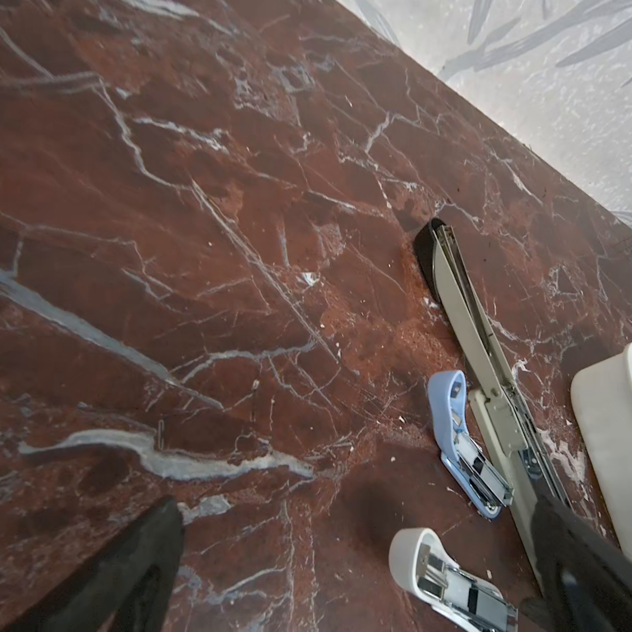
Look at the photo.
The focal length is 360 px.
Prompt: Which way should the camera pan to push the long stapler located at (517, 451) out of the frame as quickly as possible: left or right?
Response: Left.

Prompt: If the gripper needs to retreat from the blue stapler located at (464, 459), does it go right or left from the camera's viewpoint?
Response: Left.

